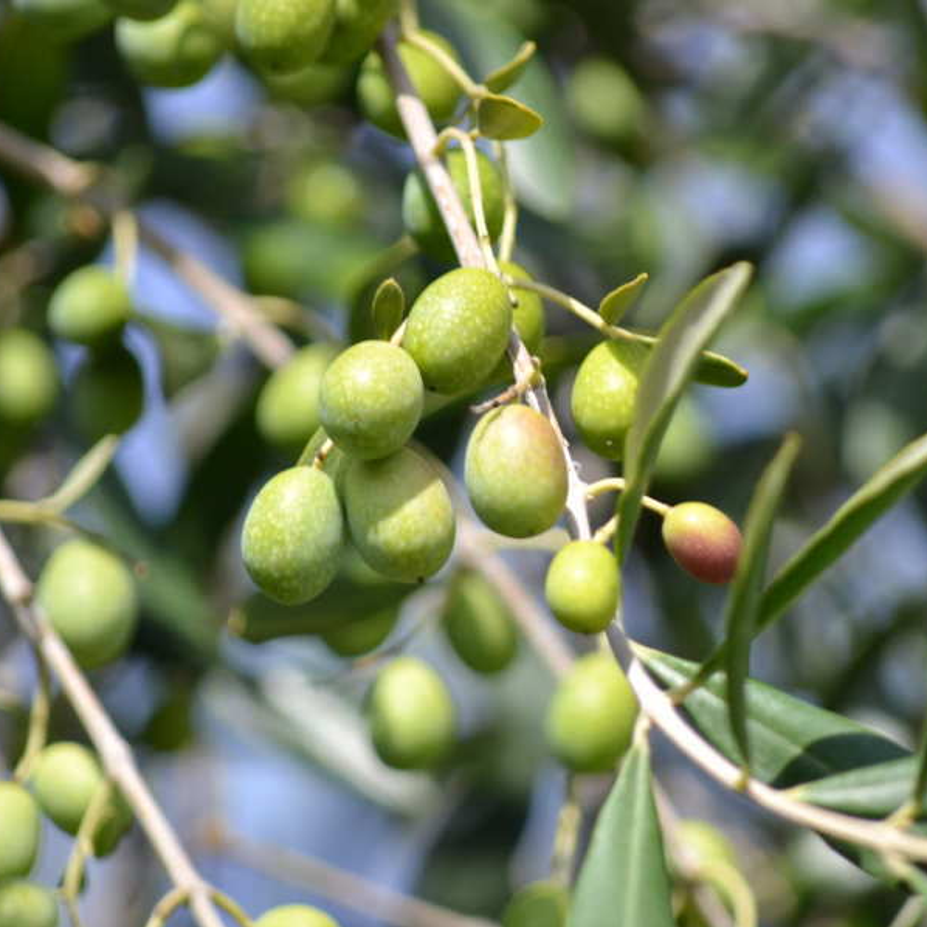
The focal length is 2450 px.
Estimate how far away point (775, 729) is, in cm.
39.9
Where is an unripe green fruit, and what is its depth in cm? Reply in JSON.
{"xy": [399, 515], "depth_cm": 37.9}
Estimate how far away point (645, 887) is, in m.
0.365
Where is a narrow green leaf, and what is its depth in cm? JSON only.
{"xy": [752, 586], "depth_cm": 35.9}
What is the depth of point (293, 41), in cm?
43.8
